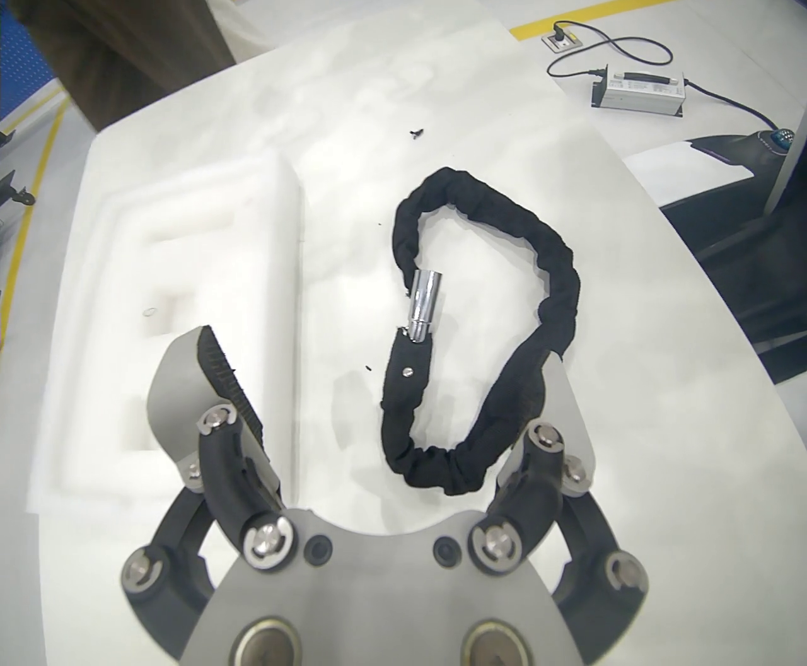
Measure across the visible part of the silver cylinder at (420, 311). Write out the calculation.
Actual span ≈ 4.8 cm
Edge pixels: (415, 343), (428, 270)
Span in pixels = sqrt((428 - 415)^2 + (343 - 270)^2) = 74 px
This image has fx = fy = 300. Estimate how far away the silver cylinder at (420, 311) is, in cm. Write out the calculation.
Distance from the camera = focal length * actual span / span in pixels = 300 * 4.8 / 74 = 19.5 cm
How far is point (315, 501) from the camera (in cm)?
20.1
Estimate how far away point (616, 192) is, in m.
0.239
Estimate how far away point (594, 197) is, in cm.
24.2
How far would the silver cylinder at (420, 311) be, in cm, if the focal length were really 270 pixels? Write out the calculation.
Distance from the camera = focal length * actual span / span in pixels = 270 * 4.8 / 74 = 17.5 cm
